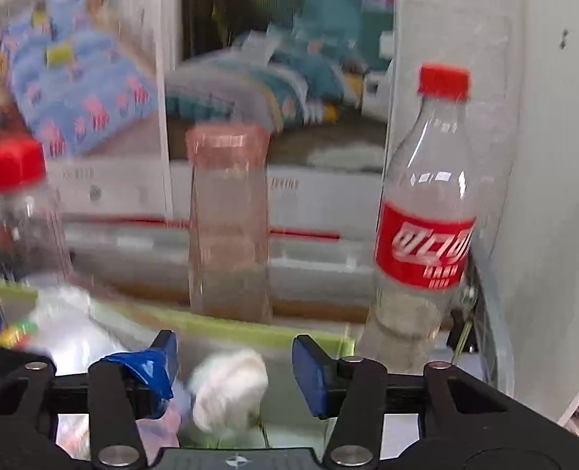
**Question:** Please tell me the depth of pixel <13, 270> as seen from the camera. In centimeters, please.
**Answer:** Measured from the camera, pixel <13, 270> is 28.1 centimeters away.

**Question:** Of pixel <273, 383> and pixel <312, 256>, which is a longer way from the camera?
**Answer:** When pixel <273, 383> and pixel <312, 256> are compared by camera distance, the farther is pixel <312, 256>.

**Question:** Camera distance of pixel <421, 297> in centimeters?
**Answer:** From the lens, pixel <421, 297> is about 24.1 centimeters away.

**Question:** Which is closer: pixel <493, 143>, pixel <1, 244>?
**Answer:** Comparing pixel <493, 143> and pixel <1, 244>, the smaller distance from the camera belongs to pixel <1, 244>.

